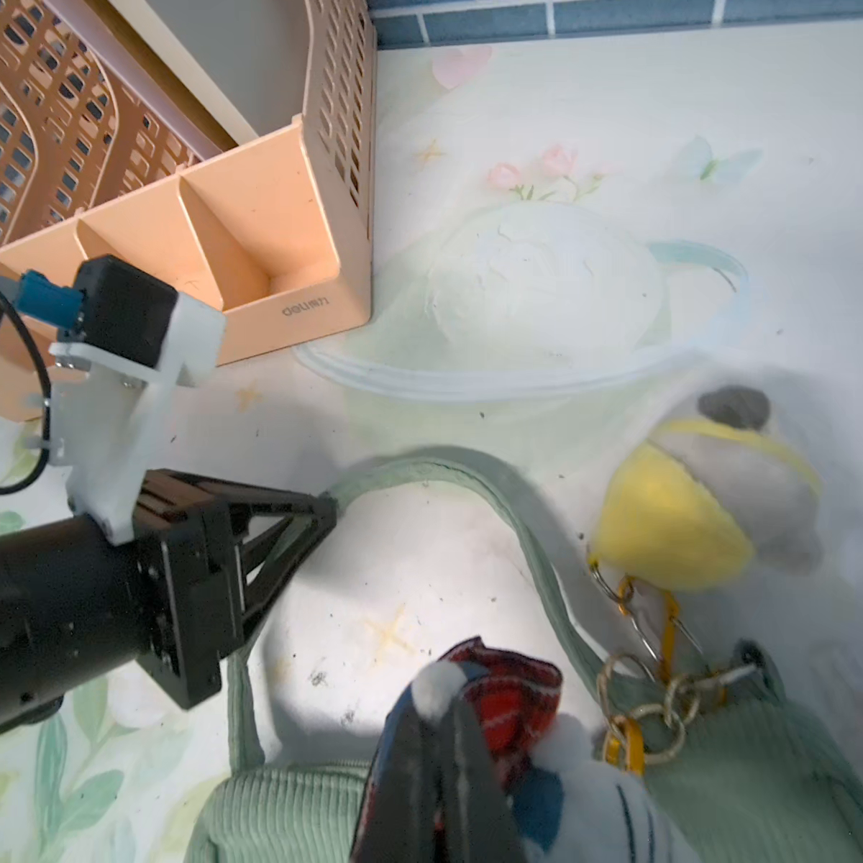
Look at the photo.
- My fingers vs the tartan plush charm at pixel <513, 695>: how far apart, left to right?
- right by 1.6 cm
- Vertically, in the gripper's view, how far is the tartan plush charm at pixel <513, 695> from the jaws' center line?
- up by 0.8 cm
